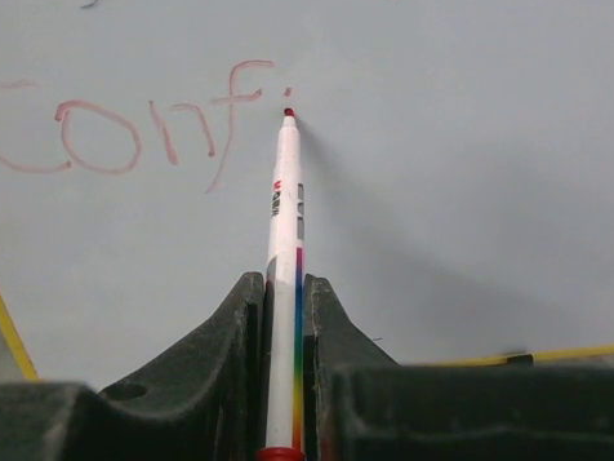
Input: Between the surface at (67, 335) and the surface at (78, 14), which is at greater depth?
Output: The surface at (67, 335)
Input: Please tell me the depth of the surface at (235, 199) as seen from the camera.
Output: 9.0 inches
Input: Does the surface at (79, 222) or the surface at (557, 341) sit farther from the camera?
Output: The surface at (557, 341)
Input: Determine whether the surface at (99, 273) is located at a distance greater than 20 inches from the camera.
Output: No
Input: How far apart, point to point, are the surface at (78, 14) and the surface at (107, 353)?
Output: 6.3 inches
